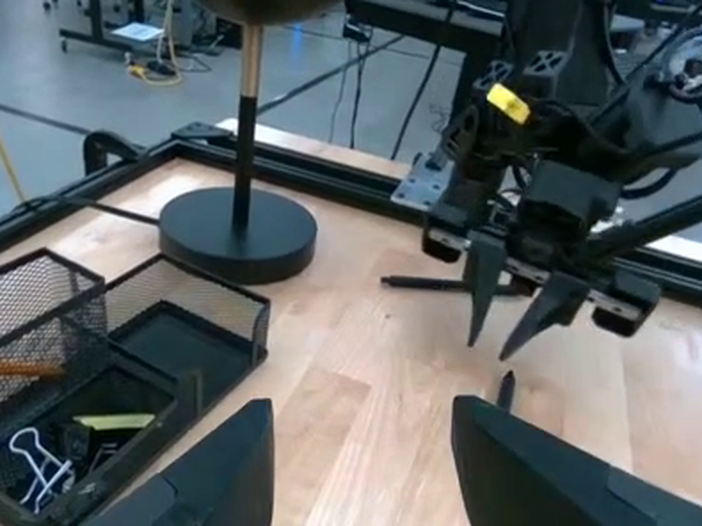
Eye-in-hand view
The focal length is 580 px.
Do the gripper's fingertips sit within 0.14 meters of the organizer at <54, 390>, measured in a straight line? Return a boolean.
Answer:
False
Centring the binder clip at <39, 461> horizontally in the frame: does it need to travel right or left?
Answer:
Right
